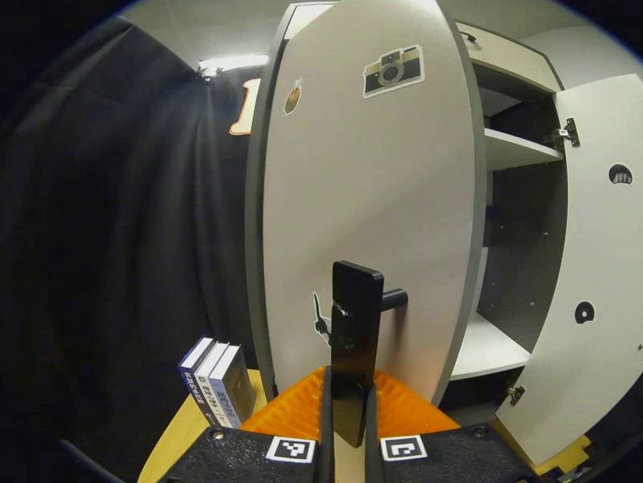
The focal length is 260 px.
viewer distance to the spot at pixel (242,91) (inches) = 34
measured depth of the spot at pixel (373,64) (inches) = 5
depth of the spot at pixel (502,136) (inches) = 12
